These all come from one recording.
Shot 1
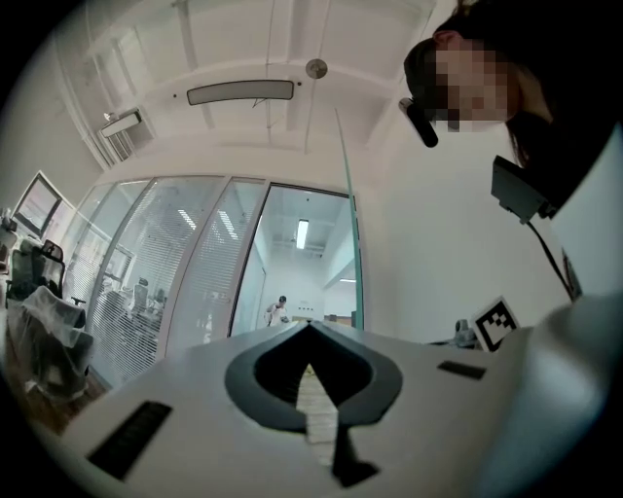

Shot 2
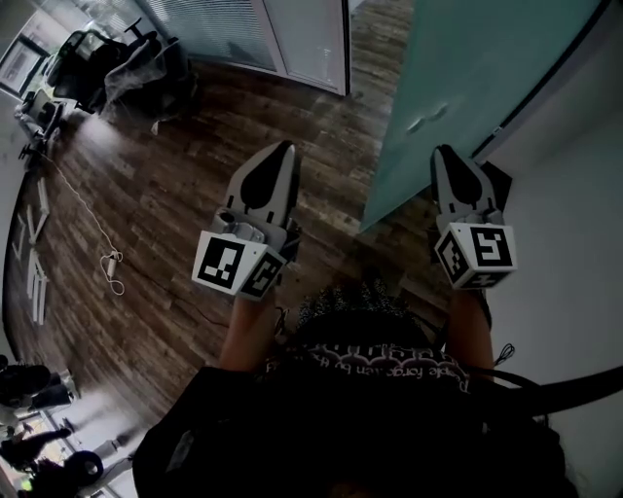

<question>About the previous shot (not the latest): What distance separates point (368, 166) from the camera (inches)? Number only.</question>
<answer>72.2</answer>
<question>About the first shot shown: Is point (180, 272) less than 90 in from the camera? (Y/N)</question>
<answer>Y</answer>
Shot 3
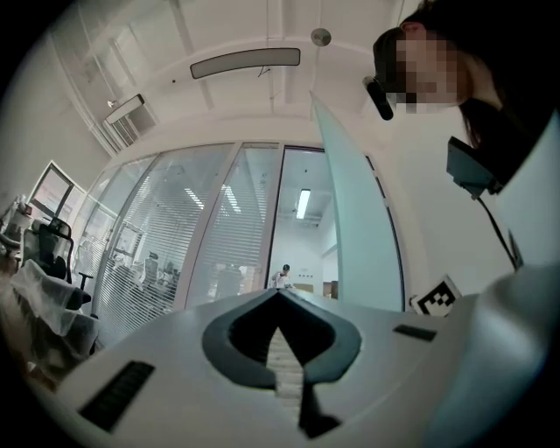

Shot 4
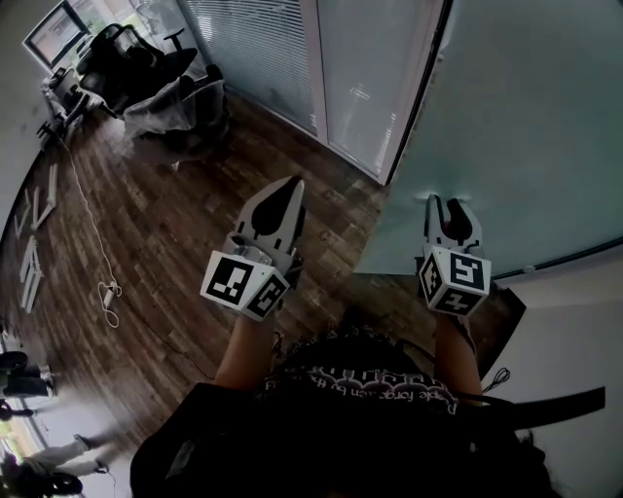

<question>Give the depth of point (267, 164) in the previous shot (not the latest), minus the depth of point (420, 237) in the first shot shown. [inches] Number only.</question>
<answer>8.7</answer>
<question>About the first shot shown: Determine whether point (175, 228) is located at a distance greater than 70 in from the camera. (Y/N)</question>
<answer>N</answer>
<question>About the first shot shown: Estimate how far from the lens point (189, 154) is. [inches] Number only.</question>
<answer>60.5</answer>
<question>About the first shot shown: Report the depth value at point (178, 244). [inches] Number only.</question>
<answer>38.5</answer>
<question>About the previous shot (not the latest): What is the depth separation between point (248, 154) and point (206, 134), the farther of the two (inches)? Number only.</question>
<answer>9.1</answer>
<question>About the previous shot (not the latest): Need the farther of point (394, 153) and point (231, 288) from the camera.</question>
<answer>point (394, 153)</answer>
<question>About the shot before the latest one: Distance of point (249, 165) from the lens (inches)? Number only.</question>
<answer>42.8</answer>
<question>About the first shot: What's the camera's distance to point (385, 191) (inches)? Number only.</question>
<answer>55.7</answer>
